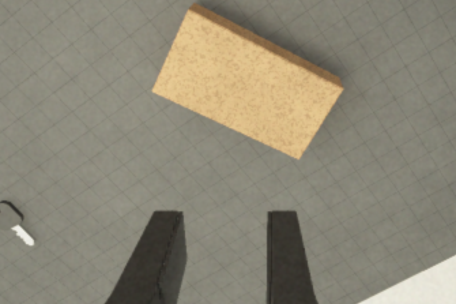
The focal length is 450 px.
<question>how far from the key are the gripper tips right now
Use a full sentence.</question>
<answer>The distance from the fingertips to the key is 28.9 cm.</answer>
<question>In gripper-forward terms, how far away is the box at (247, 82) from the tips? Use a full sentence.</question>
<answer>The along-axis distance from the fingertips to the box works out to 16.5 cm.</answer>
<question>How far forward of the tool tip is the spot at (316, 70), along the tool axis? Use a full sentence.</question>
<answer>Counting only the direction the gripper points, the spot at (316, 70) is ahead of the jaw tips by 17.5 cm.</answer>
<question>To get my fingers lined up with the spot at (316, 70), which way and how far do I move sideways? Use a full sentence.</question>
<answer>The left-right offset of the spot at (316, 70) with respect to the end effector is 3.8 cm right.</answer>
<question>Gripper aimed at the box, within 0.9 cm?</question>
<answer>nope</answer>
